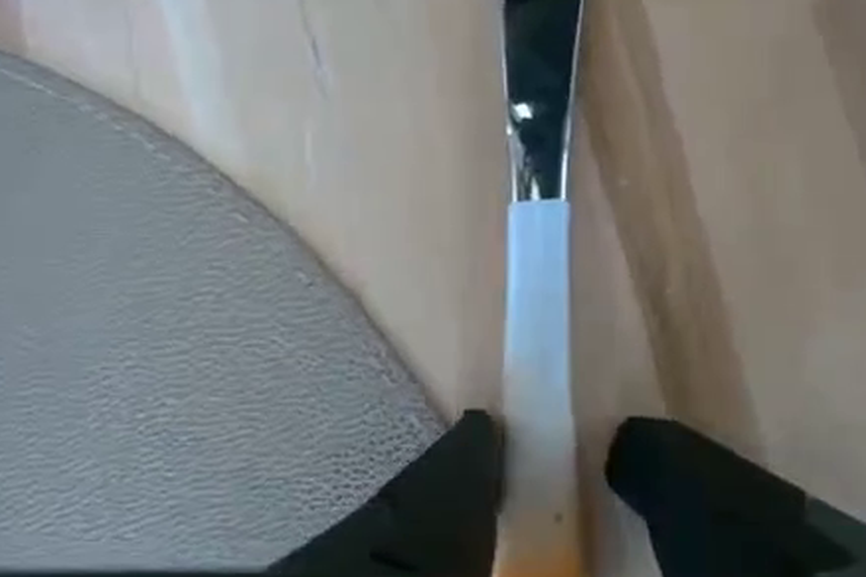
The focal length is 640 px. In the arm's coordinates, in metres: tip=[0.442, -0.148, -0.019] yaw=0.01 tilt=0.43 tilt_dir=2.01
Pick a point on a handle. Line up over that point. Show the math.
Handle: pixel (540, 437)
Where the gripper would land: (576, 431)
Error right in the image: about -0.003 m
Error up in the image: about 0.002 m
Image right, in the arm's axes = (cos(yaw), sin(yaw)) = (cos(0.01), sin(0.01)) = (1.000, 0.010)
Image up, in the arm's axes = (-sin(yaw), cos(yaw)) = (-0.010, 1.000)
Move = error right * image right + error up * image up = -0.003 * (1.000, 0.010) + 0.002 * (-0.010, 1.000) = (-0.003, 0.002) m
Goal = tip + move = (0.442, -0.148) + (-0.003, 0.002) = (0.439, -0.146) m
Distance to move = sqrt((-0.003)^2 + 0.002^2) = 0.004 m
Already lined up (within 0.02 m)? 0.004 < 0.02, so yes
